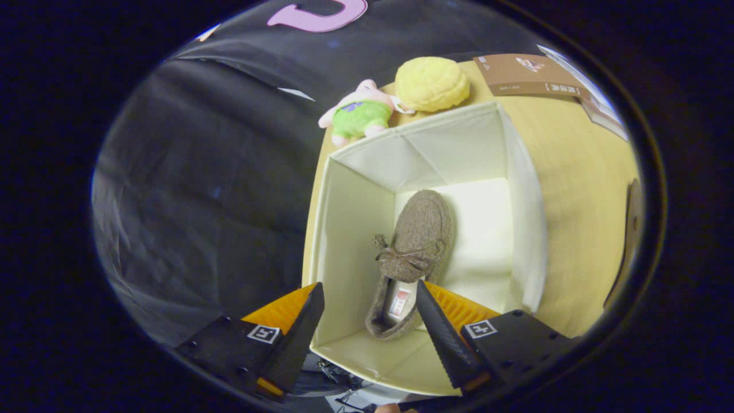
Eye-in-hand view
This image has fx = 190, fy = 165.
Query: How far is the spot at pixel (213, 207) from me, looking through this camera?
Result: Roughly 44.3 centimetres.
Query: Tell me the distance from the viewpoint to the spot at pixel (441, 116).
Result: Roughly 13.4 centimetres.
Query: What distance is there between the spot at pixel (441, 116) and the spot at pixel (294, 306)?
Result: Roughly 20.2 centimetres.
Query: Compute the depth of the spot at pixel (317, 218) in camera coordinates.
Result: Roughly 20.6 centimetres.
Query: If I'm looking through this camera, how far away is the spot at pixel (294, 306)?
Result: Roughly 10.3 centimetres.
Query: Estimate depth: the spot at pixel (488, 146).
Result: Roughly 15.1 centimetres.
